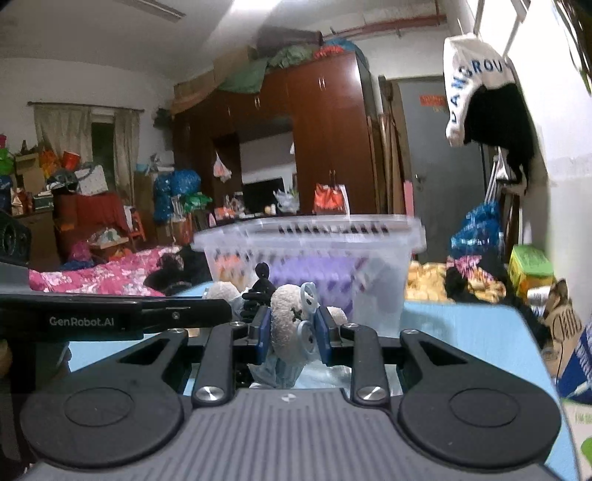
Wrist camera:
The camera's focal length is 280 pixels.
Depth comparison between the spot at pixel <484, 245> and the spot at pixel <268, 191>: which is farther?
The spot at pixel <268, 191>

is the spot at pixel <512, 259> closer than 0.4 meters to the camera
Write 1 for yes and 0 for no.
0

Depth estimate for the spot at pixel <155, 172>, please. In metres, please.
3.24 meters

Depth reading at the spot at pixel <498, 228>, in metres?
1.28 meters

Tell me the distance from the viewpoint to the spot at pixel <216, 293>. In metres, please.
0.17 meters

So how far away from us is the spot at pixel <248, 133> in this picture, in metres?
3.06 meters

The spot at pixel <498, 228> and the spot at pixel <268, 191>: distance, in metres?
2.41 meters

